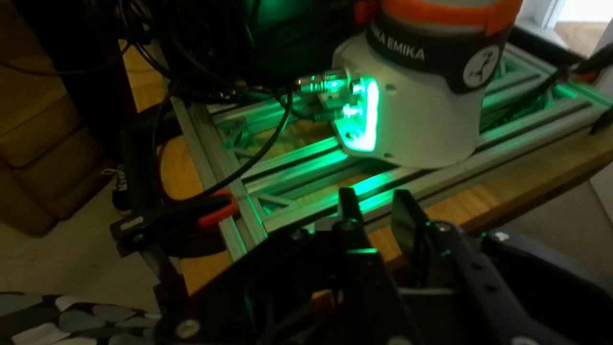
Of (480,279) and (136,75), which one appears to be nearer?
(480,279)

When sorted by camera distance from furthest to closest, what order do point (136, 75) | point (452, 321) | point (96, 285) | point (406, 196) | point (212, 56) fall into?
point (96, 285)
point (136, 75)
point (212, 56)
point (406, 196)
point (452, 321)

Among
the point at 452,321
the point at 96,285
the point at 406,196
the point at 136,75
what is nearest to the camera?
the point at 452,321

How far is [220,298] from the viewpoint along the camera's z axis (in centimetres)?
9.1

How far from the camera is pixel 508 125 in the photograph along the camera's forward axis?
16.74 inches

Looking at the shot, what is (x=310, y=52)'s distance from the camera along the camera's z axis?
45.5 centimetres

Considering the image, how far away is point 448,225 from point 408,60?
0.221 meters

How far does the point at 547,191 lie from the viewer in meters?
0.412

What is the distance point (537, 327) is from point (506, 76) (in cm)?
51.1

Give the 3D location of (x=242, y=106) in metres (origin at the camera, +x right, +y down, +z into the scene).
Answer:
(-0.091, -0.092, 0.477)

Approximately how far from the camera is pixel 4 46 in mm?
1089

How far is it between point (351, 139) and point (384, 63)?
9.5cm

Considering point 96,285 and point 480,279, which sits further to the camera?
point 96,285

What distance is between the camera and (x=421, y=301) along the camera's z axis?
0.093 m

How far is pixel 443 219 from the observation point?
14.52 inches

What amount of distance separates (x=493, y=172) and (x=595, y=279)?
330mm

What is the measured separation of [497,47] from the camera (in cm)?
30.3

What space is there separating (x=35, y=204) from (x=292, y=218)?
1247mm

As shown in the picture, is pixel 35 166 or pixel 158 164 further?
pixel 35 166

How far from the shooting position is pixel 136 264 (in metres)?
1.167

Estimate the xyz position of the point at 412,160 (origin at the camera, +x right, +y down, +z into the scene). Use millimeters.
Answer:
(110, -14, 373)

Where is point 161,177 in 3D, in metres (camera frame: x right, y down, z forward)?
(-0.175, 0.004, 0.416)

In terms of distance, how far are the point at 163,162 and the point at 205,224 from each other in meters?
0.145
